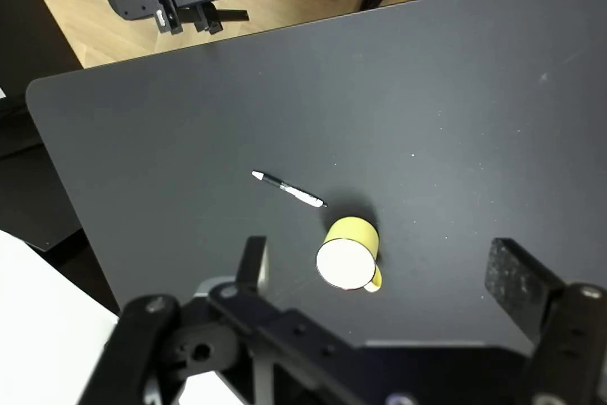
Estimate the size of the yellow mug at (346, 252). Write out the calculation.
Physical span ~ 11.8 cm
Edge pixels: (345, 217), (349, 289)
Span in pixels = sqrt((349 - 345)**2 + (289 - 217)**2) = 72 px
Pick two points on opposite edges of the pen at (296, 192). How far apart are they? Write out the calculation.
Physical span ~ 13.7 cm
Edge pixels: (252, 171), (324, 206)
Span in pixels = sqrt((324 - 252)**2 + (206 - 171)**2) = 80 px
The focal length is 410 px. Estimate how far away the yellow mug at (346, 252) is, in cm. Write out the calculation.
Depth = focal length * physical span / span in pixels = 410 * 11.8 / 72 = 67.2 cm
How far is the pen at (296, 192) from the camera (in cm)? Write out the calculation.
Depth = focal length * physical span / span in pixels = 410 * 13.7 / 80 = 70.2 cm
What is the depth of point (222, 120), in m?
0.69
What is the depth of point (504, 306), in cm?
14.8
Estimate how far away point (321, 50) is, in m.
0.60
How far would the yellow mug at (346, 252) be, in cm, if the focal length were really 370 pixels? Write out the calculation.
Depth = focal length * physical span / span in pixels = 370 * 11.8 / 72 = 60.6 cm
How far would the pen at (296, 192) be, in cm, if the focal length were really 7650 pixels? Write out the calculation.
Depth = focal length * physical span / span in pixels = 7650 * 13.7 / 80 = 1310.1 cm
